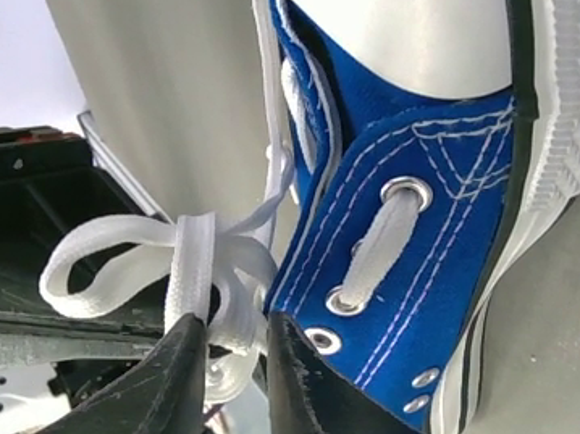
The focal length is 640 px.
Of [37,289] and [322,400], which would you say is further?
[37,289]

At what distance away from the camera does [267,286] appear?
0.532 ft

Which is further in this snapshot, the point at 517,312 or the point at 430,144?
the point at 517,312

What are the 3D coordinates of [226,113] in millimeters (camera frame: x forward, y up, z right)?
(321, 52, -32)

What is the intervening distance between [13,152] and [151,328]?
71mm

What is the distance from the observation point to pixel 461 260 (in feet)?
0.448

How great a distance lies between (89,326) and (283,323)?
5.5 cm

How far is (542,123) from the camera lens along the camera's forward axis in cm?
11.0

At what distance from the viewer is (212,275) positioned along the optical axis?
15.2cm

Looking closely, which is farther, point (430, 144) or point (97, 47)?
point (97, 47)

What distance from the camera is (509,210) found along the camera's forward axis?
12.9 centimetres

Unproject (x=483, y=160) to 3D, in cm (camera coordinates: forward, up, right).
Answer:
(11.5, 1.0, 3.4)

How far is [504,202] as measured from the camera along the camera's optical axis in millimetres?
127

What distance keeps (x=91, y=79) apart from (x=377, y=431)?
0.562 metres

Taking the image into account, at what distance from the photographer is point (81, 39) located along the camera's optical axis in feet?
1.741

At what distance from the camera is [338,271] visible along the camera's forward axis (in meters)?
0.140

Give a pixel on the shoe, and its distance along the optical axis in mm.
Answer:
(414,215), 124 mm

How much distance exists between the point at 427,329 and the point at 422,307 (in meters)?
0.011
